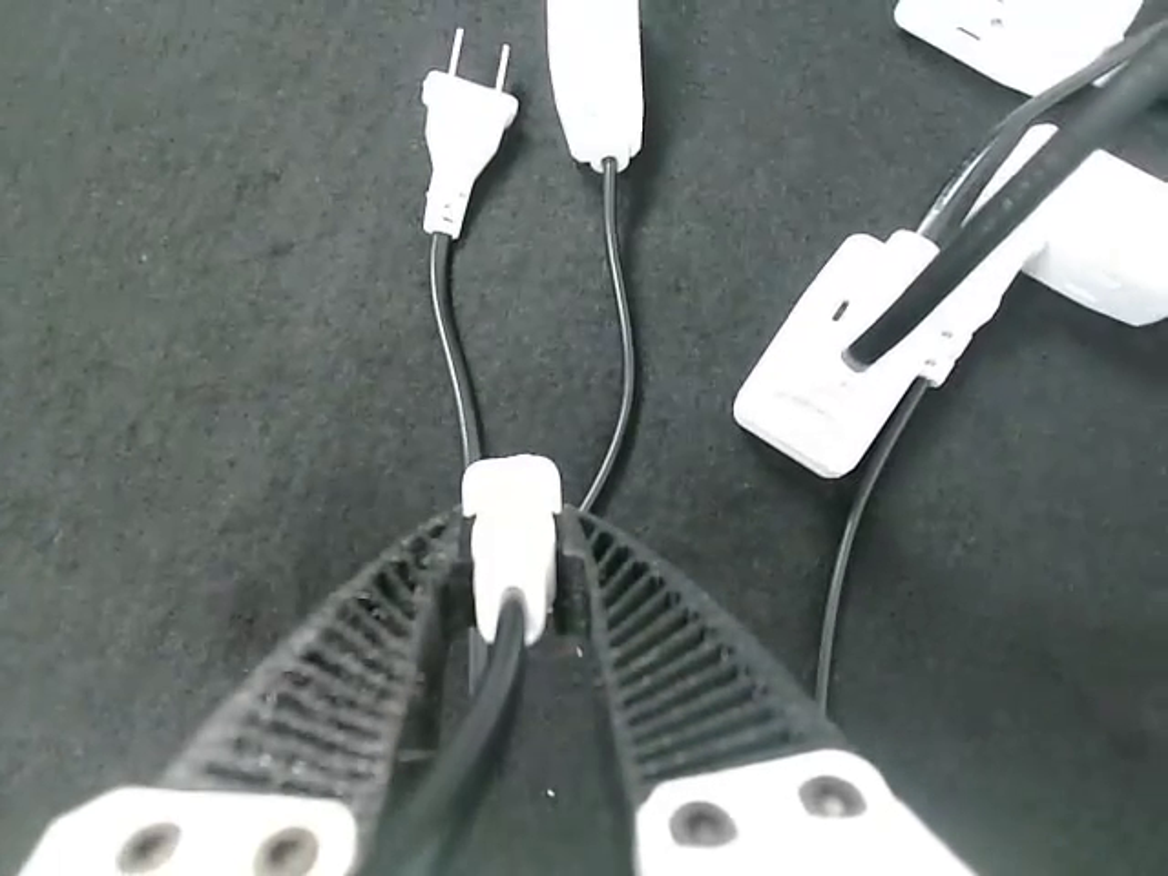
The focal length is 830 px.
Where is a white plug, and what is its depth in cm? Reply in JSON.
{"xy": [513, 495], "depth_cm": 13.3}
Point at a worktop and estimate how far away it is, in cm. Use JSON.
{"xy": [185, 365], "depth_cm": 21.5}
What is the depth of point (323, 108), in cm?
23.2
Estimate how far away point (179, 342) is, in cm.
21.7
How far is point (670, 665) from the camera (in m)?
0.095
